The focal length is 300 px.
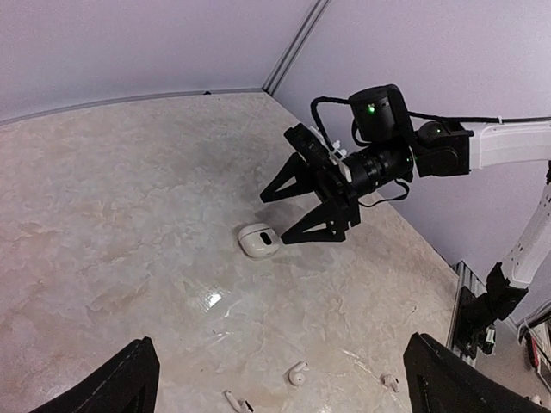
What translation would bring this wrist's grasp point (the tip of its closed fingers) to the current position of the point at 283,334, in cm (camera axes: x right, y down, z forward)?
(0.7, 9.6, 23.5)

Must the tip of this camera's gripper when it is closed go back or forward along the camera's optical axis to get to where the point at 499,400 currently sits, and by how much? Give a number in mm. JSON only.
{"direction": "back", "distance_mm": 46}

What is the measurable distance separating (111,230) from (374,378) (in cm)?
37.3

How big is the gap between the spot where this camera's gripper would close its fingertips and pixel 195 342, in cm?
21.5

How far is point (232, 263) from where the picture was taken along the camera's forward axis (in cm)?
36.6

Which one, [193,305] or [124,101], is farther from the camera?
[124,101]

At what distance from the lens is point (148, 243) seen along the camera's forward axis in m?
0.326

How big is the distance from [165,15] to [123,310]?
0.479 m

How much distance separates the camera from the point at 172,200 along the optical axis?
385mm

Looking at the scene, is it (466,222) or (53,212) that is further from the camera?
(466,222)

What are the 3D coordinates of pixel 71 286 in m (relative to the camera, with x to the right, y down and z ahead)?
(-0.201, 0.077, 0.244)

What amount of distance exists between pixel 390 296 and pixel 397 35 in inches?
23.61

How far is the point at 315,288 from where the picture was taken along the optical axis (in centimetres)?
40.4

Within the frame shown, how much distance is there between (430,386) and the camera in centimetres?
7.6

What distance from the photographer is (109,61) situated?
43.0 cm

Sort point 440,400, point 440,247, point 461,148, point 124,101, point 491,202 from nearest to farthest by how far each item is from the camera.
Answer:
point 440,400 → point 461,148 → point 124,101 → point 491,202 → point 440,247

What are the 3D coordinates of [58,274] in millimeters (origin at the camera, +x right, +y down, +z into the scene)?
(-216, 67, 244)

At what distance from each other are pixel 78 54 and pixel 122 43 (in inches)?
3.20

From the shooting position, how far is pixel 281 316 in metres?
0.348

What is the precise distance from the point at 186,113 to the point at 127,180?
0.229 meters

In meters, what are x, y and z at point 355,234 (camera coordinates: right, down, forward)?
(0.145, 0.050, 0.540)

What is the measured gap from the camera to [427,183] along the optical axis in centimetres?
71.1

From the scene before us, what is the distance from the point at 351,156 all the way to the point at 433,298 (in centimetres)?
35.3

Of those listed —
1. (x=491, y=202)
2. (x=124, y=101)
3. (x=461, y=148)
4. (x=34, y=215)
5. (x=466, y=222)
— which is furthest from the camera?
(x=466, y=222)

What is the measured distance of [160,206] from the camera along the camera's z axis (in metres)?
0.370

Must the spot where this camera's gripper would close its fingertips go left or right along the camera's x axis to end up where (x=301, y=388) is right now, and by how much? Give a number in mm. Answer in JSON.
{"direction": "right", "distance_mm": 26}

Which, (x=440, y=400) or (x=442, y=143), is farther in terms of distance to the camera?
(x=442, y=143)
